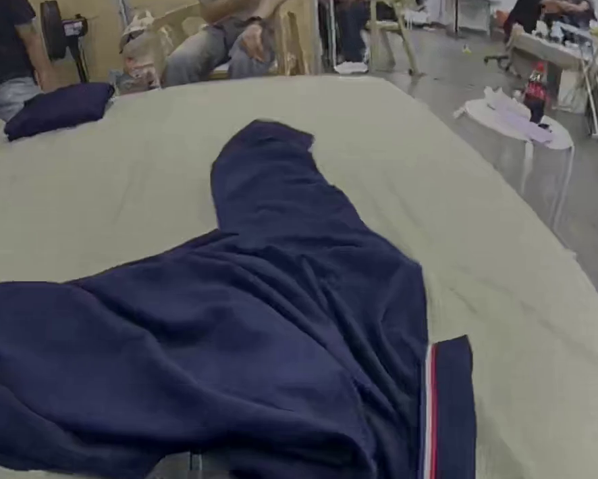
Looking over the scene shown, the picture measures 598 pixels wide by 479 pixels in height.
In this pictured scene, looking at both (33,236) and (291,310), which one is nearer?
(291,310)

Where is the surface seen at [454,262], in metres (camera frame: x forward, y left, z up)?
(0.417, -0.175, -0.020)

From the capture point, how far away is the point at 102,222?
0.468 m

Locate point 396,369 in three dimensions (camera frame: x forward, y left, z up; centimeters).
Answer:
(28.9, -8.0, -9.8)

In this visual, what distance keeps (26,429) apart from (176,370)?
0.120m

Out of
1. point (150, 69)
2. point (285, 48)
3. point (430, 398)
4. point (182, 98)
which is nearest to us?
point (430, 398)

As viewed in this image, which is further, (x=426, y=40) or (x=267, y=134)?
(x=426, y=40)

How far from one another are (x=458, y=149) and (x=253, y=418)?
626 mm

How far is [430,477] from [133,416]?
20.6 cm

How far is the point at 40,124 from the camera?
851 mm

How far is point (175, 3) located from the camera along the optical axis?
1.753 metres

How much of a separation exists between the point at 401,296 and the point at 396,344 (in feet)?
0.187

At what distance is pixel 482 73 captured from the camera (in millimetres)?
3666

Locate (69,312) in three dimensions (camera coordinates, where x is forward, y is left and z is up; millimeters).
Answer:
(273, 188, -58)

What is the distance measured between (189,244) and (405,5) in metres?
3.276

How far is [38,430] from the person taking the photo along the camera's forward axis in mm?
197

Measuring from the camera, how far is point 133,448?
0.210 metres

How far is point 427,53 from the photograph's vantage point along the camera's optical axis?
425.0 centimetres

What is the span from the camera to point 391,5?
278.3cm

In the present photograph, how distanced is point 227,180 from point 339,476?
39.9 cm

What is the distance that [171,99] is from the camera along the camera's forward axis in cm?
95.5

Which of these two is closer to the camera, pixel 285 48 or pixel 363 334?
pixel 363 334

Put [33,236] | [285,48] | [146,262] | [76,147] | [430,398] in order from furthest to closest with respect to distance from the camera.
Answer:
[285,48]
[76,147]
[33,236]
[146,262]
[430,398]
